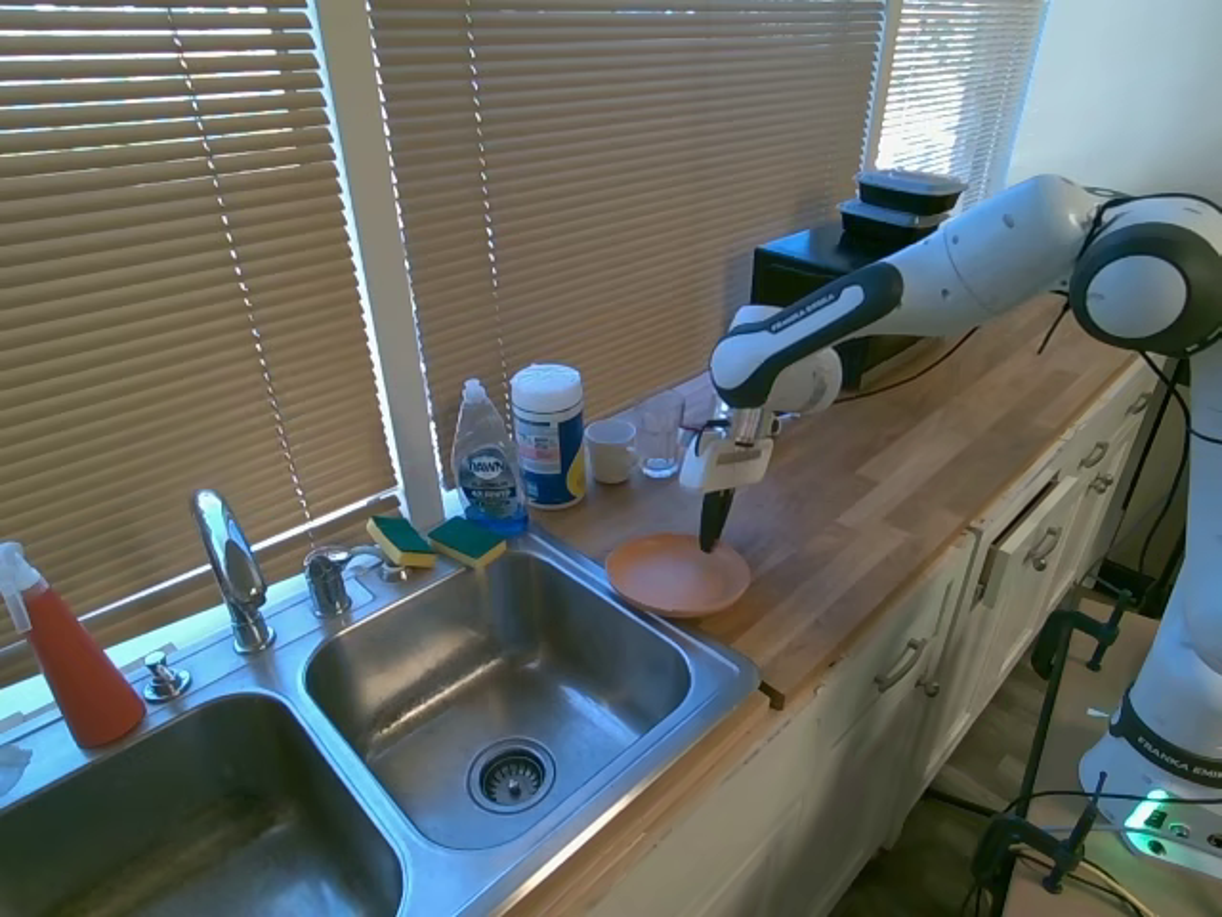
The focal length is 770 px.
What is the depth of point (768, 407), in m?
0.934
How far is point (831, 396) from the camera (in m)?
0.961
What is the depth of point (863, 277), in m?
0.797
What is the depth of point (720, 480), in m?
1.042
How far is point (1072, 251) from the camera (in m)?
0.700
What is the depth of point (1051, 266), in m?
0.713
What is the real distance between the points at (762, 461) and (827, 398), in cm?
19.8
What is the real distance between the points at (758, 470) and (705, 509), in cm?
11.0
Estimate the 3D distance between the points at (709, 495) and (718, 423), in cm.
11.5
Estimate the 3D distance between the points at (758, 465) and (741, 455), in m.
0.062
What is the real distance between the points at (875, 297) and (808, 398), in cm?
18.4
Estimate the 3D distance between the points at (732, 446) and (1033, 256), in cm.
43.6
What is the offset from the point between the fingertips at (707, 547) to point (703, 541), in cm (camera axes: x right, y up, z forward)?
-0.7, 0.9, -0.8
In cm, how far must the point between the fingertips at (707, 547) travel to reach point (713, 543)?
1.7
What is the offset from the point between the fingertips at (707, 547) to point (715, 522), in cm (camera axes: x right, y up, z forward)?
0.7, 3.8, -2.9
